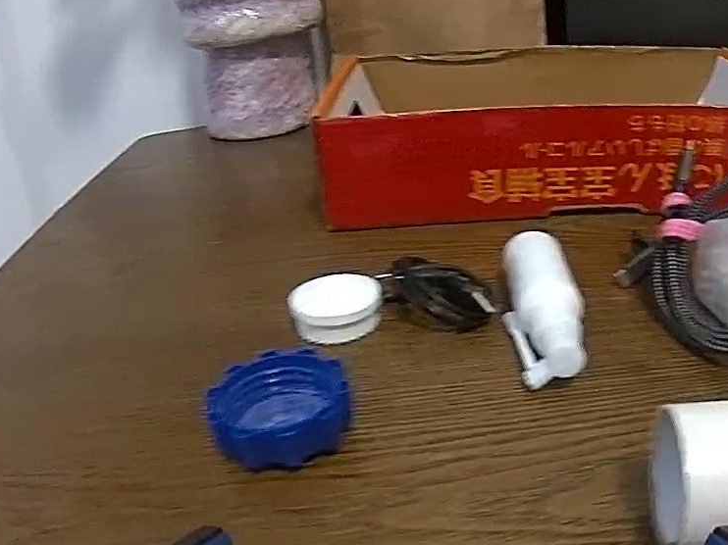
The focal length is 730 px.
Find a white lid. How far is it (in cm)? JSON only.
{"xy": [335, 306], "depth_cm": 32.6}
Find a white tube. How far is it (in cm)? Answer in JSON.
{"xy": [710, 461], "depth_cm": 18.9}
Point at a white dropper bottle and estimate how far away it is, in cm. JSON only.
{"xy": [542, 323], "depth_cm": 29.4}
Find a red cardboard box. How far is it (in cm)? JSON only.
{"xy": [520, 133], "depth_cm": 40.6}
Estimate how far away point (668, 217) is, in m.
0.330
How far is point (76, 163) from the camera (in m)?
0.753
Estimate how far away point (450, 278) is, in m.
0.344
